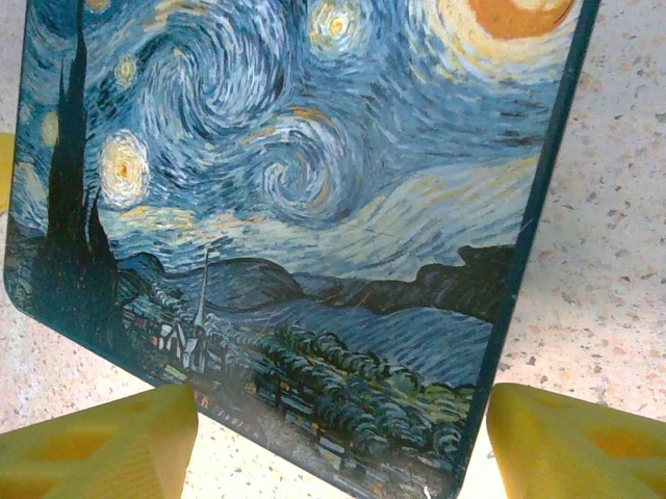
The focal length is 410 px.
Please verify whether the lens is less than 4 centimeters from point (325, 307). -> no
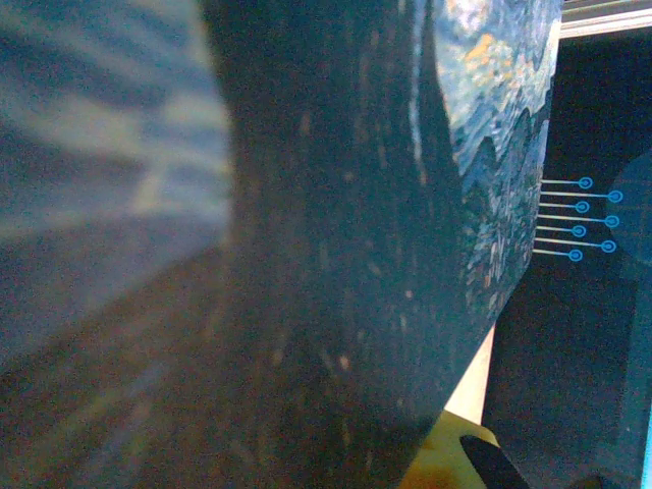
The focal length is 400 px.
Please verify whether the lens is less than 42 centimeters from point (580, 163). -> no
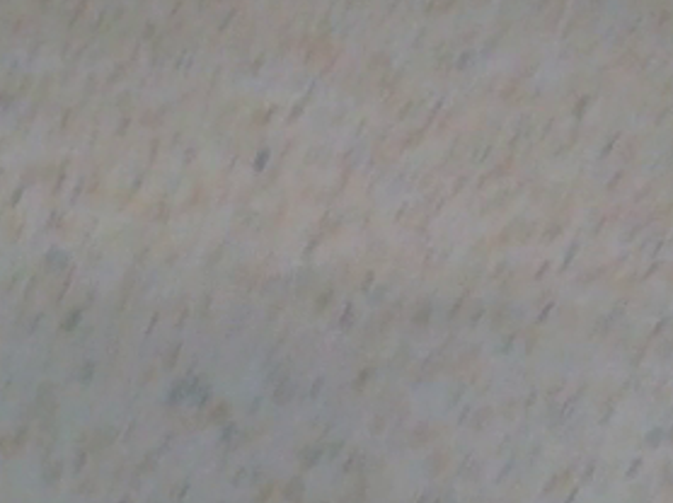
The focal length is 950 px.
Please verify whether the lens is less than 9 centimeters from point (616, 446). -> no
